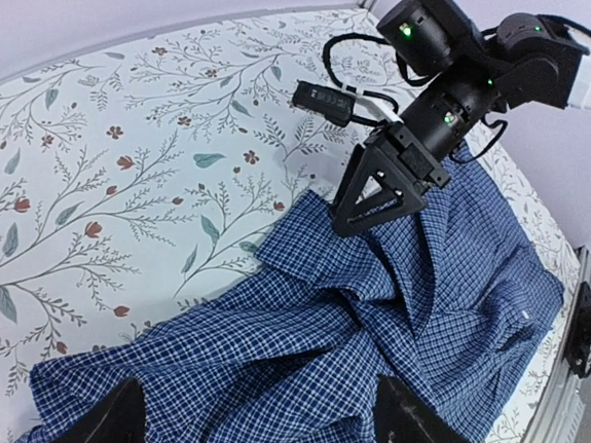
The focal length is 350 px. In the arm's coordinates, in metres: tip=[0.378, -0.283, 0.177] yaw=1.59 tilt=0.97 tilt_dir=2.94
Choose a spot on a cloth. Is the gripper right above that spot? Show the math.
Cloth: pixel (439, 300)
Spot straight below the gripper: (193, 393)
Error right in the image ~ 0.254 m
Error up in the image ~ 0.083 m
Image right, in the arm's axes = (cos(yaw), sin(yaw)) = (cos(1.59), sin(1.59)) = (-0.019, 1.000)
Image up, in the arm's axes = (-sin(yaw), cos(yaw)) = (-1.000, -0.019)
Move = error right * image right + error up * image up = 0.254 * (-0.019, 1.000) + 0.083 * (-1.000, -0.019) = (-0.088, 0.252) m
Target = tip + move = (0.378, -0.283) + (-0.088, 0.252) = (0.290, -0.031) m
Length of the move = sqrt((-0.088)**2 + 0.252**2) = 0.267 m
Lined up (within 0.02 m)? 0.267 >= 0.02, so no
